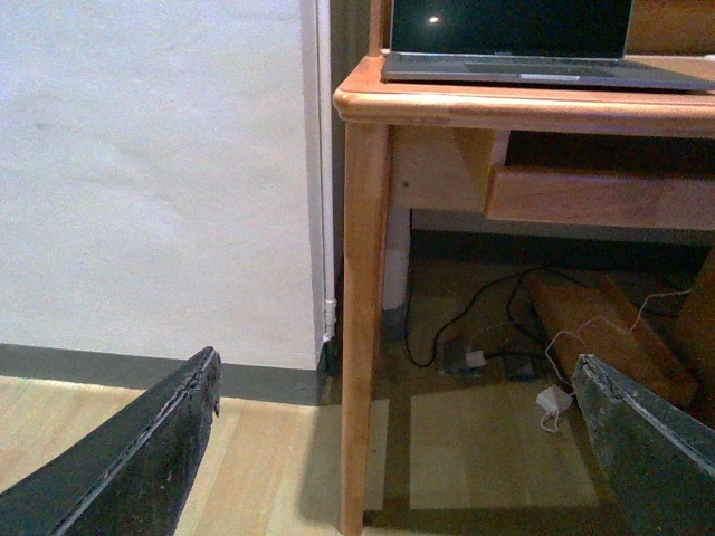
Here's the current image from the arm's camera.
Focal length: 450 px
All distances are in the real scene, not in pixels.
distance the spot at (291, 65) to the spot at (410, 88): 32.9 centimetres
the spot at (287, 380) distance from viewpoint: 97.4 centimetres
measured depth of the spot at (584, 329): 108.6 centimetres
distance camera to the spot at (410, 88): 38.6 centimetres
